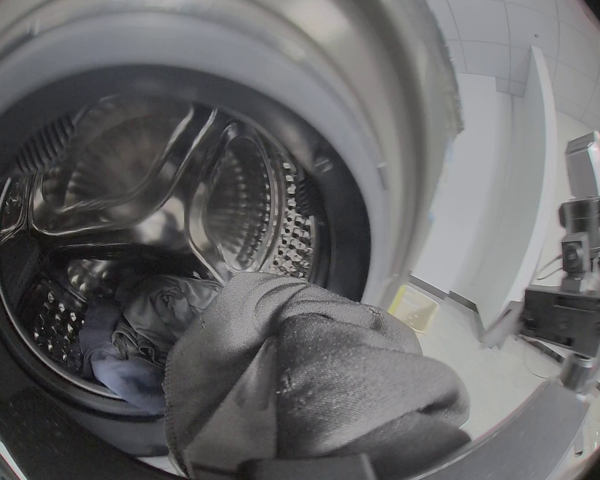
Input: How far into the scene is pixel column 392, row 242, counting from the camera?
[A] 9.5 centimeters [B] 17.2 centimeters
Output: [B] 17.2 centimeters
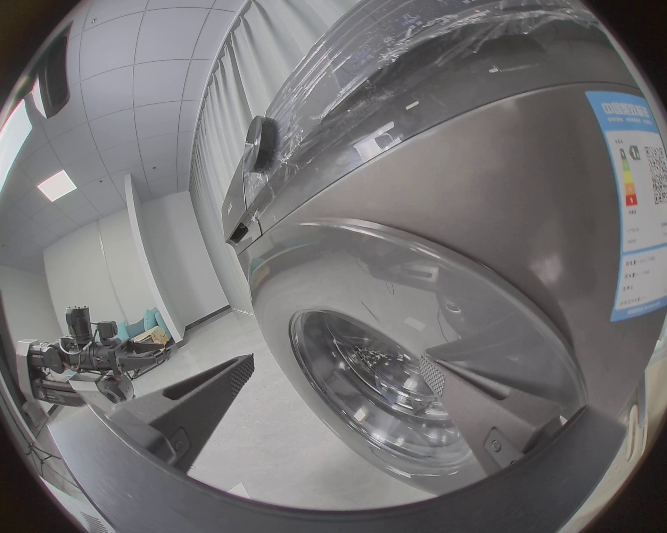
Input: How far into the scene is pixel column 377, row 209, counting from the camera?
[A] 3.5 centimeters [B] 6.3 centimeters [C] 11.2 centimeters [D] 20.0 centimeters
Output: [C] 11.2 centimeters
